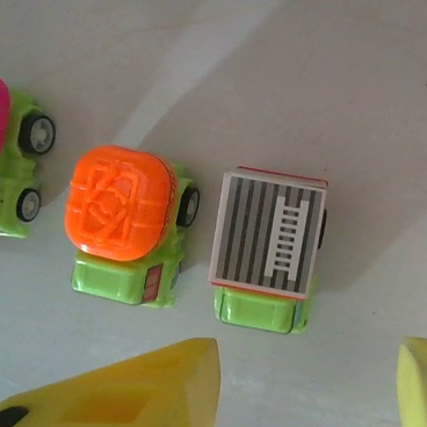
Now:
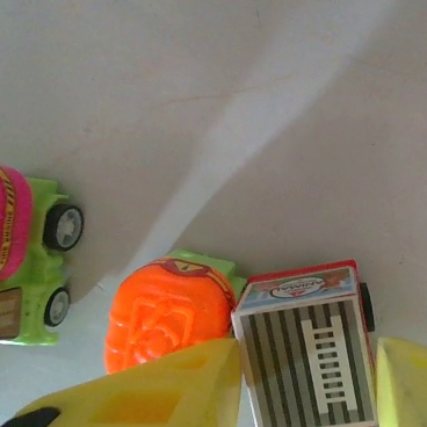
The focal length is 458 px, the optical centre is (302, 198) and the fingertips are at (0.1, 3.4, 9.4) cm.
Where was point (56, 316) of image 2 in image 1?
[27, 213]
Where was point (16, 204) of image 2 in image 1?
out of view
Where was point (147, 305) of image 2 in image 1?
[101, 170]
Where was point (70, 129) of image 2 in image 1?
[46, 53]
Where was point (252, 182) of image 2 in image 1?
[200, 100]
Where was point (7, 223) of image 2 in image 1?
out of view
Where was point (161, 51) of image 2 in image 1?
out of view
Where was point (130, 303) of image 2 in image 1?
[87, 169]
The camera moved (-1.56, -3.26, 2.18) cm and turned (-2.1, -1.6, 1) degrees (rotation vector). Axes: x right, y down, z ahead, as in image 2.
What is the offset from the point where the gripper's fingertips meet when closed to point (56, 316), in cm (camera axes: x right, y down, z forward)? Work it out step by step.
Same point in image 1: (27, 213)
Lens distortion: small
Without the rotation = (27, 213) rotated by (2.1, 1.6, -1) degrees = (44, 201)
Shift in y = 201 - 316 = -115 px
Pixels from centre = 201 - 198 = 3 px
Depth = (focal length * move down - pixels from centre * move ahead) / shift = (458 * (-3.26) - 3 * 2.18) / (-115) = (-1493.08 - 6.54) / (-115) = -1499.62 / (-115) = 13.0 cm
Right of the camera = (x - centre x) * depth / focal length = (56 - 302) * 13.0 / 458 = -7.0 cm
Down from the camera = (y - centre y) * depth / focal length = (316 - 198) * 13.0 / 458 = 3.3 cm
From the fingertips = (right, down, depth) - fingertips = (-7.0, 3.3, 13.0) - (0.1, 3.4, 9.4) = (-7.1, -0.1, 3.6) cm
Would the fingertips close on that exact spot? no
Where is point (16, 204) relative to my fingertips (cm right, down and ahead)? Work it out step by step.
Same point in image 1: out of view, so can't triangulate
Estimated depth ~ 10.7 cm
Right of the camera = (x - centre x) * depth / focal length = (16 - 302) * 10.7 / 458 = -6.7 cm
Down from the camera = (y - centre y) * depth / focal length = (204 - 198) * 10.7 / 458 = 0.1 cm
From the fingertips = (right, down, depth) - fingertips = (-6.7, 0.1, 10.7) - (0.1, 3.4, 9.4) = (-6.8, -3.3, 1.3) cm
Would the fingertips close on that exact spot? no
